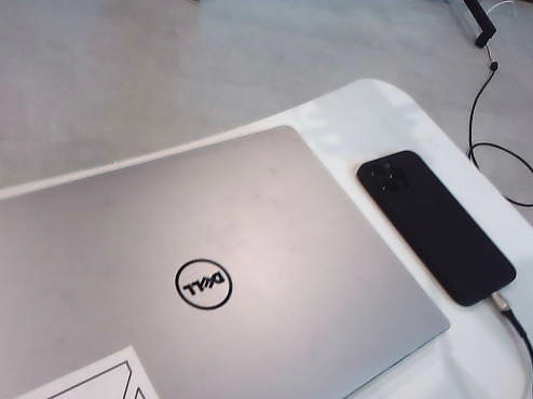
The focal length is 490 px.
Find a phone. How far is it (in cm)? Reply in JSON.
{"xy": [451, 244], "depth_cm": 43.8}
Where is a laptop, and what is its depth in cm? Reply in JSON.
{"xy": [223, 259], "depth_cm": 35.5}
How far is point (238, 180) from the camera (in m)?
0.399
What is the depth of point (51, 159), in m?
1.215
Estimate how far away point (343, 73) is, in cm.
176.5
